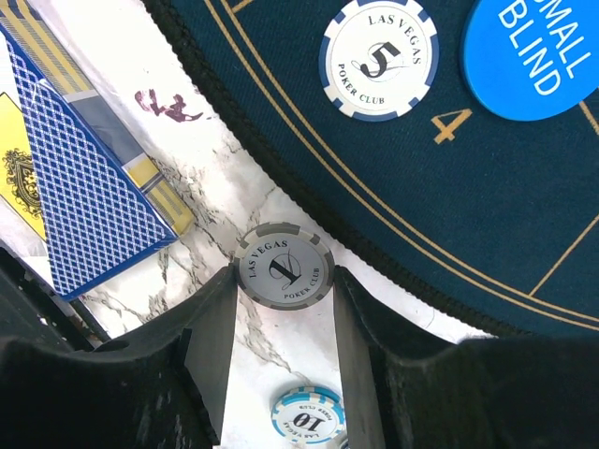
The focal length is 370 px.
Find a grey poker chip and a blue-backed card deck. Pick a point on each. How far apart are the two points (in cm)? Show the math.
Grey poker chip: at (285, 267), depth: about 14.4 cm
Blue-backed card deck: at (80, 187), depth: about 13.3 cm
Difference across the image: about 8.1 cm
Depth difference = 14.4 - 13.3 = 1.1 cm
Straight-line distance = sqrt(difference across the image^2 + depth difference^2) = sqrt(8.1^2 + 1.1^2) = 8.2 cm
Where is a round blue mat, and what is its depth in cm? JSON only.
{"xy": [393, 187], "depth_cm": 14.5}
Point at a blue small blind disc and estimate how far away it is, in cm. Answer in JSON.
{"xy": [538, 51], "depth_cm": 11.6}
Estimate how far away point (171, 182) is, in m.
0.152
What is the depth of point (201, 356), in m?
0.084
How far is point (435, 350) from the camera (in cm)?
6.6
